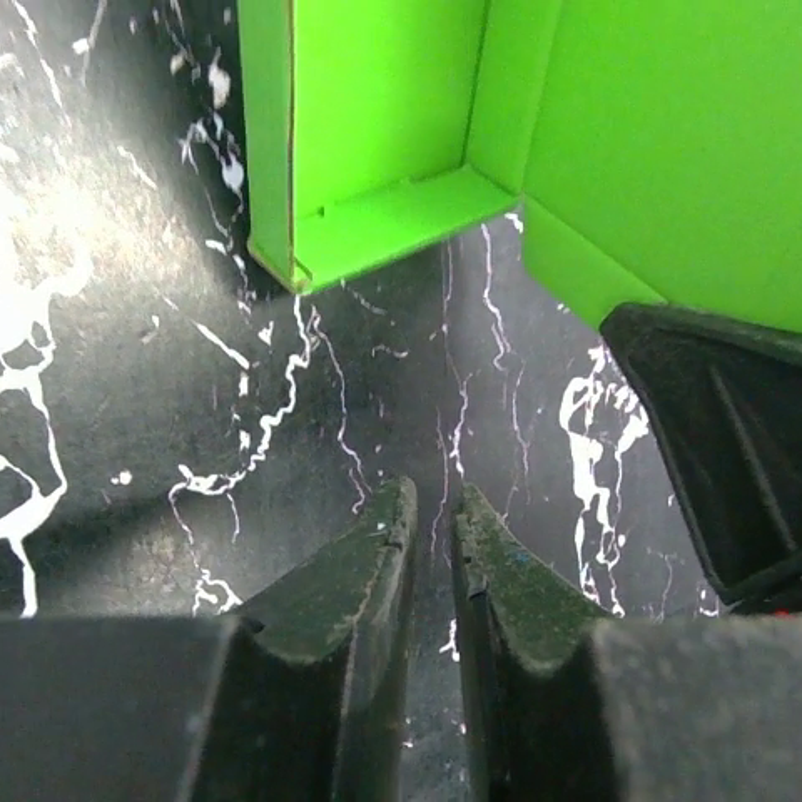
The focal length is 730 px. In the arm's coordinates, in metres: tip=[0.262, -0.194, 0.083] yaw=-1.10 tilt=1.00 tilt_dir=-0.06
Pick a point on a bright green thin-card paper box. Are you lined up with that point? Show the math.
Bright green thin-card paper box: at (737, 149)
Where the gripper would land, going straight down: (281, 457)
Gap right in the picture ≈ 0.055 m
Gap up in the picture ≈ 0.072 m
Picture right, in the arm's axes = (cos(yaw), sin(yaw)) = (cos(-1.10), sin(-1.10)) = (0.454, -0.891)
Picture up, in the arm's axes = (-sin(yaw), cos(yaw)) = (0.891, 0.454)
Move = gap right × picture right + gap up × picture up = 0.055 × (0.454, -0.891) + 0.072 × (0.891, 0.454) = (0.089, -0.016) m
Goal = tip + move = (0.262, -0.194) + (0.089, -0.016) = (0.351, -0.210) m
Distance to move = √(0.089² + (-0.016)²) = 0.090 m
Lined up (within 0.02 m)? 0.090 ≥ 0.02, so no
